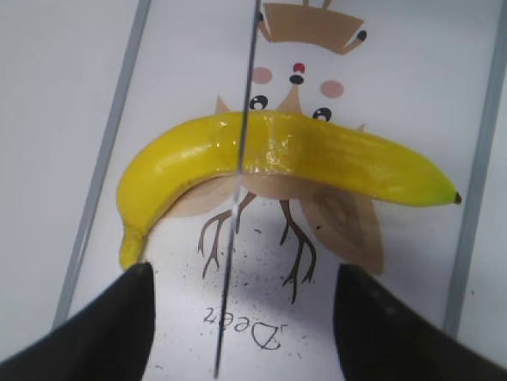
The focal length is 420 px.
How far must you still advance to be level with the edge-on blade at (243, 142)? That'd be 112 millimetres.
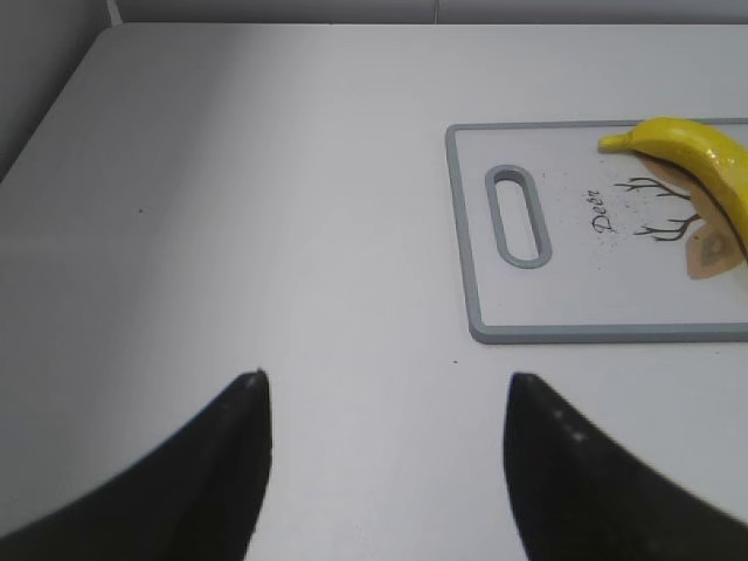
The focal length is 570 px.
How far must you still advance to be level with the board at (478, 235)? That'd be 319 millimetres.
